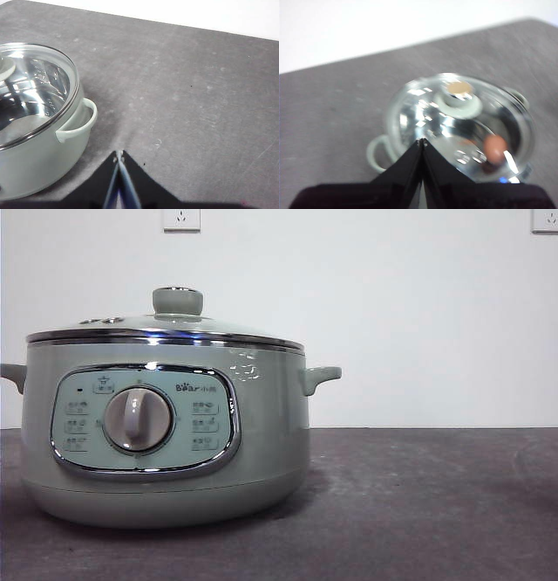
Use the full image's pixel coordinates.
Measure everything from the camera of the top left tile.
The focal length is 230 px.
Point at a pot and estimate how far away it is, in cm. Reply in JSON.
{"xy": [28, 158], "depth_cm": 29.5}
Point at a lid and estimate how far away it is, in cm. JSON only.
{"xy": [12, 93], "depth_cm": 43.8}
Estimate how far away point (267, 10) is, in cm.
61.2
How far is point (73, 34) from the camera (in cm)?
72.1
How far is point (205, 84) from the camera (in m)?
0.533
